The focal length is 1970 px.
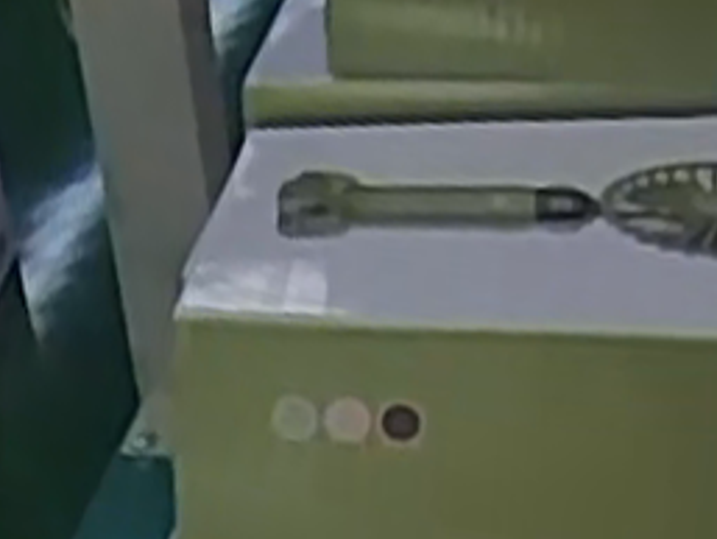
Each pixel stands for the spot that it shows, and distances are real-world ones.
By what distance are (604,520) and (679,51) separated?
201 millimetres

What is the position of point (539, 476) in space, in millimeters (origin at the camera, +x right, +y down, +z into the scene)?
(33, 37, 356)

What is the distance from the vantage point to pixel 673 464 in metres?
0.35

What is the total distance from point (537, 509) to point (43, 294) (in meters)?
0.54

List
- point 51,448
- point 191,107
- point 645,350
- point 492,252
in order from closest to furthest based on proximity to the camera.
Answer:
point 645,350
point 492,252
point 191,107
point 51,448

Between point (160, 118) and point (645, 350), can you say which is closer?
point (645, 350)

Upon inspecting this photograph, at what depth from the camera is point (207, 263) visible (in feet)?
1.34

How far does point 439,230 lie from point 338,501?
0.195 feet

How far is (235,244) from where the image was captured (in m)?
0.41

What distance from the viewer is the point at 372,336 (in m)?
0.35

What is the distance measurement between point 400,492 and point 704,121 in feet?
0.40

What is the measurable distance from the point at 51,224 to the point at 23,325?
6.1cm

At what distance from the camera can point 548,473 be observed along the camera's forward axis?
355 mm

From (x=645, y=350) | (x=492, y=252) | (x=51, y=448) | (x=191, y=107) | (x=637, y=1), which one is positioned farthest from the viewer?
(x=51, y=448)

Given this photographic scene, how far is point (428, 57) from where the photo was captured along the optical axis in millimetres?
533

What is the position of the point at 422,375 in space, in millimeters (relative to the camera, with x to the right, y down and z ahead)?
(11, 19, 349)

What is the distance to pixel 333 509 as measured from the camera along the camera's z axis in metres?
0.36

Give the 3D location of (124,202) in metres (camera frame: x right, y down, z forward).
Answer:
(-0.082, -0.023, 0.687)

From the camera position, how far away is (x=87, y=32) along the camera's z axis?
66.1 centimetres

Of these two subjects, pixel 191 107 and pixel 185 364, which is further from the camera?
pixel 191 107

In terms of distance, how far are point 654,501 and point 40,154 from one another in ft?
2.15

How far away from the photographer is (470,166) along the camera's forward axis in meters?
0.42

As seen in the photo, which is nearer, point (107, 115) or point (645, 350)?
point (645, 350)
